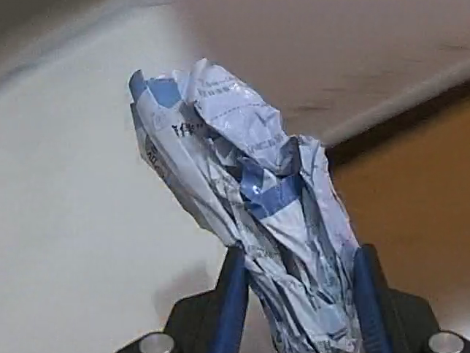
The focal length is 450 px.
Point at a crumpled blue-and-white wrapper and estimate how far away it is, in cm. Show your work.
Location: (255, 199)
Edges: (226, 246), (330, 177)
Span in the image = sqrt((330 - 226)^2 + (246 - 177)^2) = 125 px
Actual span ≈ 3.6 cm
Distance from the camera = focal length * actual span / span in the image = 450 * 3.6 / 125 = 13.0 cm
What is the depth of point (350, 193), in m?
1.015
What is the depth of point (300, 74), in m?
0.878
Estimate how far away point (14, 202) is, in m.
0.275
